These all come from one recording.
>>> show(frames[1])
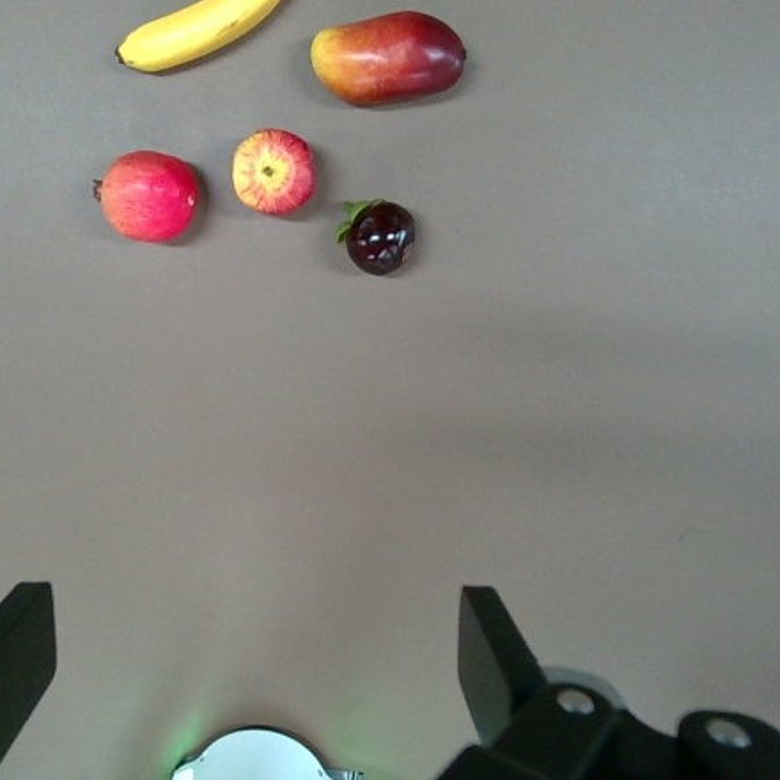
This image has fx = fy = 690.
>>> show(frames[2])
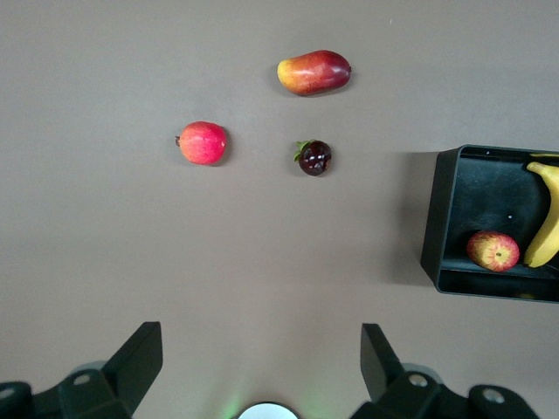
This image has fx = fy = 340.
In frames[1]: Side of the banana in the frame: left.
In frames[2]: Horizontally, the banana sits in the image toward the right.
